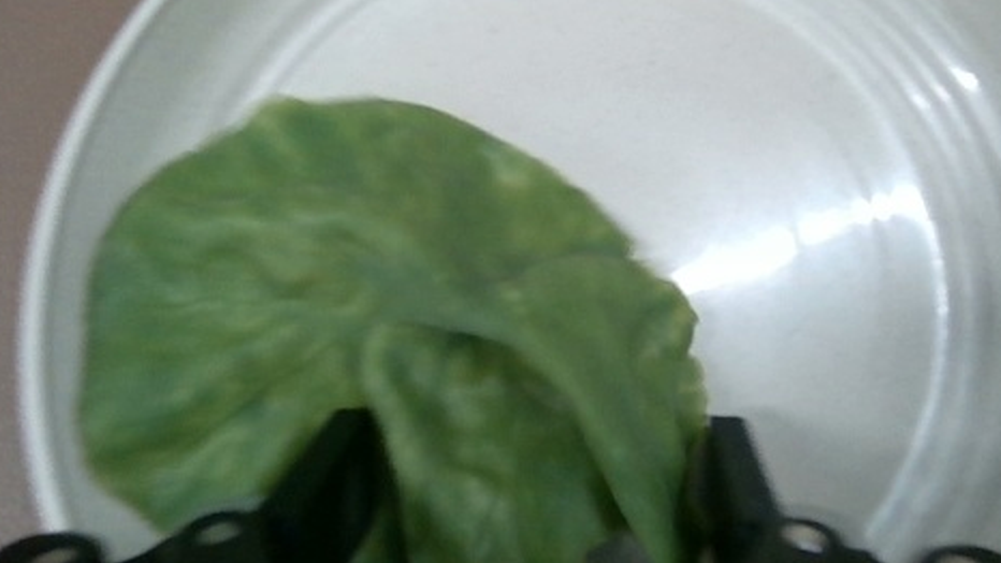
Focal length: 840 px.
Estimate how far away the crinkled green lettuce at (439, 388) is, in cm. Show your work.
True size ≈ 10.9 cm
Edges: (113, 223), (678, 510)
Size in the image = √((678 - 113)² + (510 - 223)²) = 634 px
Depth = focal length × true size / size in the image = 840 × 10.9 / 634 = 14.4 cm
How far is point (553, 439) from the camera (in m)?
0.137
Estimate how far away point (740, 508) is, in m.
0.123
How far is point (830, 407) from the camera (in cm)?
16.0
